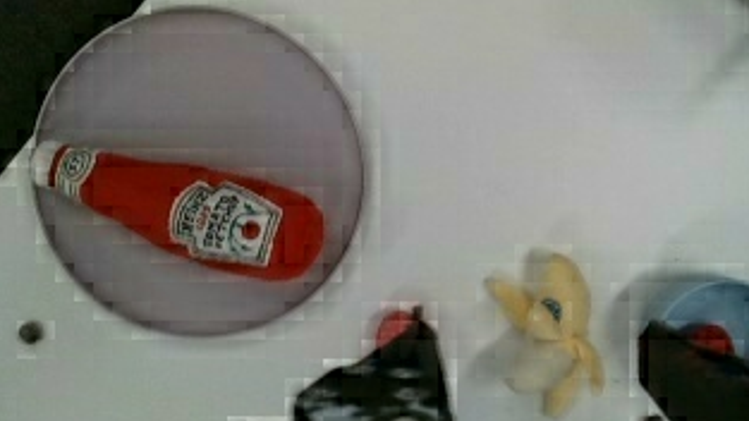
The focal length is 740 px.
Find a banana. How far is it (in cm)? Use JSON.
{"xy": [546, 326], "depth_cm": 56.9}
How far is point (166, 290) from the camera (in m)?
0.554
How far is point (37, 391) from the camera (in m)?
0.566
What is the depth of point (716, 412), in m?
0.145
